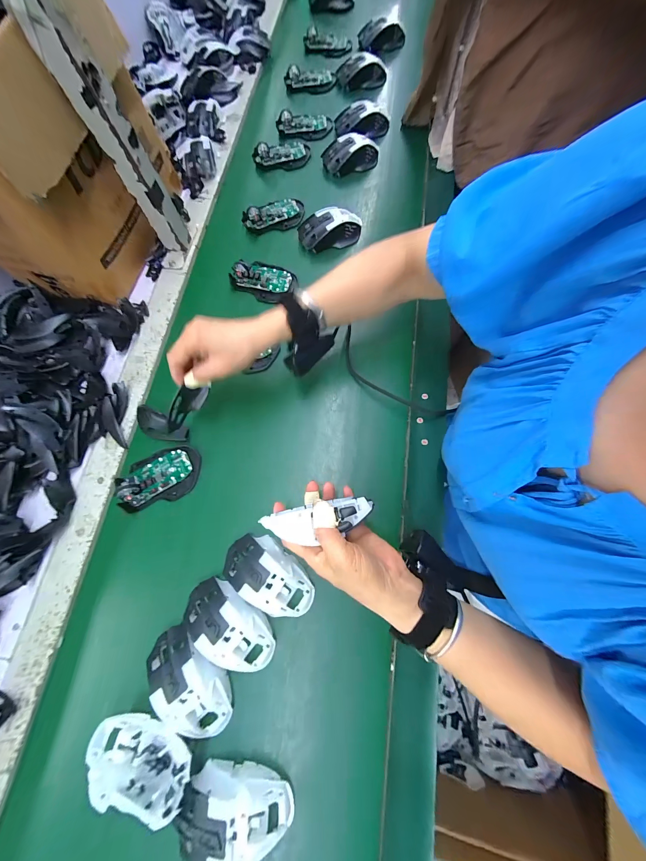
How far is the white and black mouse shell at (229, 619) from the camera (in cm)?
33.3
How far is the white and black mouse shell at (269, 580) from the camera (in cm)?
34.2
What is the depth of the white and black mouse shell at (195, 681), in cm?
31.7
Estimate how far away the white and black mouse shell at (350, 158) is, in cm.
56.3
